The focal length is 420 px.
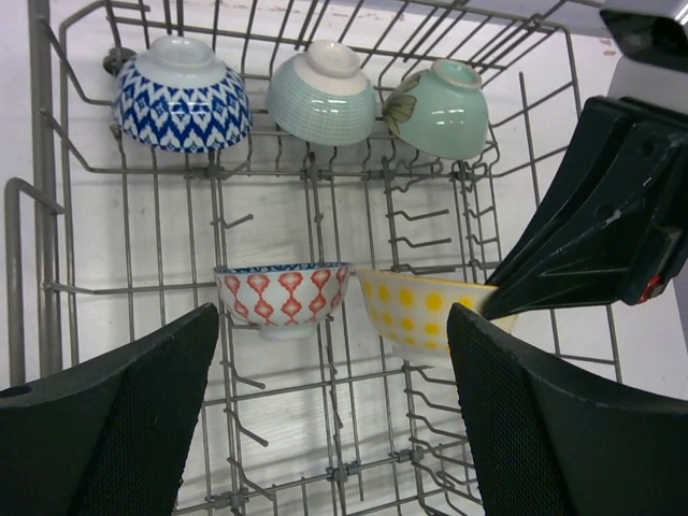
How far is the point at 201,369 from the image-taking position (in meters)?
0.13

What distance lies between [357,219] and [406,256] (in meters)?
0.08

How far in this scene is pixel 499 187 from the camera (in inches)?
23.06

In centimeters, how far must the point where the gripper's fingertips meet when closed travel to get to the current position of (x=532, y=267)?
13.7

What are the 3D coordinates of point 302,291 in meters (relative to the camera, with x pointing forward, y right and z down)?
(0.312, -0.036, 0.023)

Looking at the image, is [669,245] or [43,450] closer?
[43,450]

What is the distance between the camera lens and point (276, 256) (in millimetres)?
449

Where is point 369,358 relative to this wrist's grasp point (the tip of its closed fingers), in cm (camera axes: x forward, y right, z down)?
(32.5, 2.9, 8.5)

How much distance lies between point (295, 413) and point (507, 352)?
378mm

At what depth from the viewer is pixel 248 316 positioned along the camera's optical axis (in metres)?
0.33

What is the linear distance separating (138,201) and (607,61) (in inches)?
30.16

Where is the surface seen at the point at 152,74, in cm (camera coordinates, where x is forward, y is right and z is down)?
(31.7, -15.2, -14.3)

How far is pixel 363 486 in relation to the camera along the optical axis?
1.512 feet

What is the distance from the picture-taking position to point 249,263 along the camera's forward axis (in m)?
0.44

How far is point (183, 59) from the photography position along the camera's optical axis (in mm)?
325

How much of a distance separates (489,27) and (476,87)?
255mm

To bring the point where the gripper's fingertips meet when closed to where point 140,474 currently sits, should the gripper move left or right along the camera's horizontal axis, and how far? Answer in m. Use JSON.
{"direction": "left", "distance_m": 0.039}

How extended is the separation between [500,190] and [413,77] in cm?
23.4

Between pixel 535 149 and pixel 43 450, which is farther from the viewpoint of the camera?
pixel 535 149

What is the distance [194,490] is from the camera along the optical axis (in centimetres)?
39.7

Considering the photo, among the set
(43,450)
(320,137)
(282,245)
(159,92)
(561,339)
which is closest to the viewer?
(43,450)

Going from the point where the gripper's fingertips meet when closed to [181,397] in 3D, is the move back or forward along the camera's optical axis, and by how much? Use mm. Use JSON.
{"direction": "back", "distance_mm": 33}

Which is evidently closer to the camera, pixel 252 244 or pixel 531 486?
pixel 531 486

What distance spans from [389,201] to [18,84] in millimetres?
378

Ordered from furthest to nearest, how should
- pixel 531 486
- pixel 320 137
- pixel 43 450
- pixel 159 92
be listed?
pixel 320 137 → pixel 159 92 → pixel 531 486 → pixel 43 450

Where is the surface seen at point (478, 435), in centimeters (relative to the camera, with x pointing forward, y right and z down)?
(11.5, 3.5, 4.8)

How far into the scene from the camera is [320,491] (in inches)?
17.23
